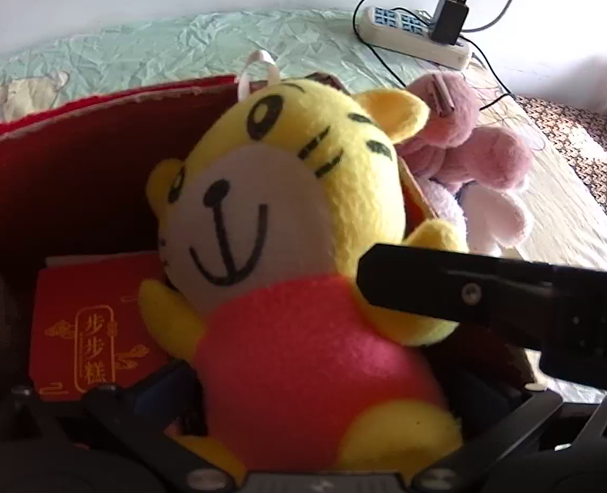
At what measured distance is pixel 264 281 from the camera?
0.413 ft

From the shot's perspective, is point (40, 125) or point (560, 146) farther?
point (560, 146)

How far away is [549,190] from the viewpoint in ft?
1.27

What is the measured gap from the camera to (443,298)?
0.289 ft

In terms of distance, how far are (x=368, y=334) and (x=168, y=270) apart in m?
0.09

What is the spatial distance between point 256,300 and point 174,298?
5.3cm

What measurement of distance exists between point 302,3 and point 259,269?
0.57 m

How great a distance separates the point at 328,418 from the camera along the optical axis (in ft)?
0.32

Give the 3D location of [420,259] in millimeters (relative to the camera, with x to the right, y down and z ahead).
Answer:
(28, 3, 93)

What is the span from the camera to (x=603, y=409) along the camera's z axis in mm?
72

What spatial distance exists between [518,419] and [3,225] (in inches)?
9.58

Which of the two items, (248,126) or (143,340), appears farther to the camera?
(143,340)

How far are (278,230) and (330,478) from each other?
0.265ft

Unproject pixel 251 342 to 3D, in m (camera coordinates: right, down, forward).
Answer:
(-0.016, 0.028, 0.113)

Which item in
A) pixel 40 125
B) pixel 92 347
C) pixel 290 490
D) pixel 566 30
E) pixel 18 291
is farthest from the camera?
pixel 566 30

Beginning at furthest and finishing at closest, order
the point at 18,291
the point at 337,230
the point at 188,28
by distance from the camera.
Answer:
the point at 188,28
the point at 18,291
the point at 337,230

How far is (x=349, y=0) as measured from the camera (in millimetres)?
558

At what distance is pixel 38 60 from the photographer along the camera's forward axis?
0.40 metres

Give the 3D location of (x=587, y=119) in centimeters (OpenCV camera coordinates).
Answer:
(75.9, -35.7, 83.0)

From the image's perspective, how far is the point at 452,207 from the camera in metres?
0.23

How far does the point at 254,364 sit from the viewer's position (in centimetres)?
10.9

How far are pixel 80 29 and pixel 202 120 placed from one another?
0.46m

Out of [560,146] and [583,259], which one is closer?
[583,259]
